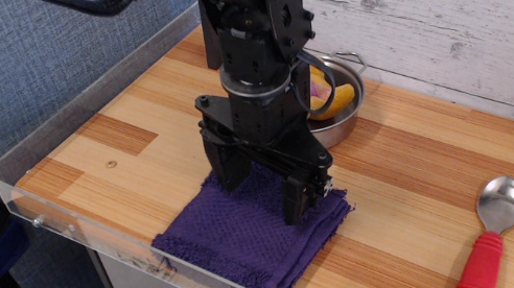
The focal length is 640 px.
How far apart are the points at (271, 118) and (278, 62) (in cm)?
3.5
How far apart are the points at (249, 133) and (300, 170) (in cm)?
3.8
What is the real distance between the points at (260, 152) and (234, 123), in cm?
2.9
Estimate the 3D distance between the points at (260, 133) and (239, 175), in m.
0.078
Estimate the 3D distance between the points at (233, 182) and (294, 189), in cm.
7.1
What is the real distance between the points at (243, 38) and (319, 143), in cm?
8.4
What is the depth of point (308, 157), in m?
0.376
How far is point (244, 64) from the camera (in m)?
0.343
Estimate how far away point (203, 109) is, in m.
0.405
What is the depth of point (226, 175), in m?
0.430
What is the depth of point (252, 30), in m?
0.328
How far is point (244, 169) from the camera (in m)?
0.448
